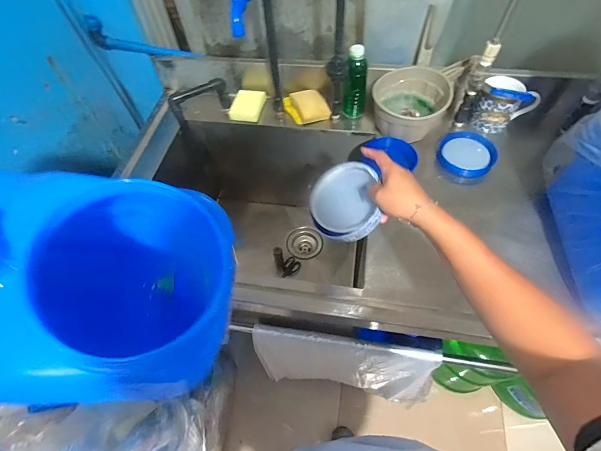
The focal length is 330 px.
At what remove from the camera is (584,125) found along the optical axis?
0.577 m

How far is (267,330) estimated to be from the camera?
891 mm

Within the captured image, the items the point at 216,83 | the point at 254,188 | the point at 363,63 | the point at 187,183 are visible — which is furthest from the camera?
the point at 254,188

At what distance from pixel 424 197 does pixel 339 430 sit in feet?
3.591

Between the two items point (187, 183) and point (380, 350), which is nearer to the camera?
point (380, 350)

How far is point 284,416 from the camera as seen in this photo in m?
2.093

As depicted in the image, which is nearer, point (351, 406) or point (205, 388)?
point (205, 388)

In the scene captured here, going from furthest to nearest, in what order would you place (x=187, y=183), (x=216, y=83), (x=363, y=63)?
(x=187, y=183), (x=216, y=83), (x=363, y=63)

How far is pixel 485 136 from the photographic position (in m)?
0.809

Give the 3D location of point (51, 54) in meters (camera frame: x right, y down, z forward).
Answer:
(-0.596, -0.411, 0.790)

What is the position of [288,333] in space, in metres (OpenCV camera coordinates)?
(-0.032, 0.288, 0.880)

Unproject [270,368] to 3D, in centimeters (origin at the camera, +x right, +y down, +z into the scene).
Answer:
(-9.8, 46.5, 107.3)

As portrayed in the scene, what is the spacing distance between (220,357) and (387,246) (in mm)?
925

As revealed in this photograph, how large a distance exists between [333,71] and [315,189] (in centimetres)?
37.0

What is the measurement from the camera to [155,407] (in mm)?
793

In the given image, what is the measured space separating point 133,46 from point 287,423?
7.004 ft

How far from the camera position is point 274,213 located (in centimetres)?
116.7

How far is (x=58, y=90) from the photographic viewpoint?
0.819m

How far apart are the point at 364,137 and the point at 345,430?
3.392ft

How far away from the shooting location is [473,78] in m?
0.716

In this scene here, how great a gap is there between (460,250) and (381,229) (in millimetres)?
292

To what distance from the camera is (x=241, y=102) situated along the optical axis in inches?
35.34

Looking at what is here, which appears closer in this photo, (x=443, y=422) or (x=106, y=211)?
(x=106, y=211)
